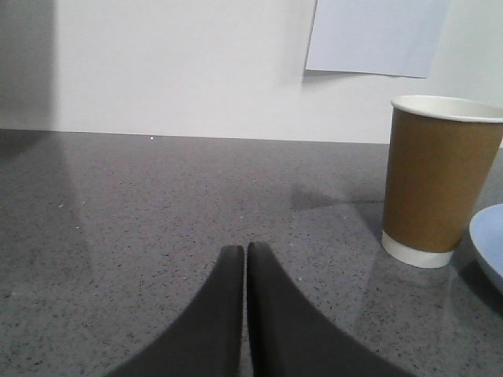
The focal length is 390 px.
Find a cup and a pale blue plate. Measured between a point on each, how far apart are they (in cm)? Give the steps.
Cup: pixel (446, 137), depth ≈ 27.3 cm
Pale blue plate: pixel (486, 224), depth ≈ 33.2 cm
Difference across the image ≈ 9.4 cm
Depth difference = 33.2 - 27.3 = 5.9 cm
Total distance = sqrt(difference across the image^2 + depth difference^2) = sqrt(9.4^2 + 5.9^2) = 11.1 cm
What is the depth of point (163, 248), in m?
0.320
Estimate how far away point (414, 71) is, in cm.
61.1
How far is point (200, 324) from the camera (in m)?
0.075
